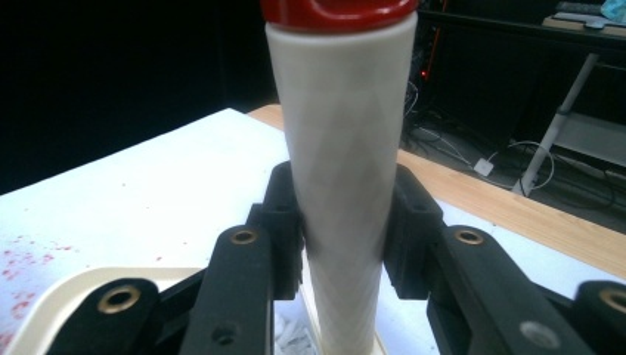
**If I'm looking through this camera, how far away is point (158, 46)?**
104.9 centimetres

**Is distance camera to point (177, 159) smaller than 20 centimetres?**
No

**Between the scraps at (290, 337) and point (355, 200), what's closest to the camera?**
Point (355, 200)

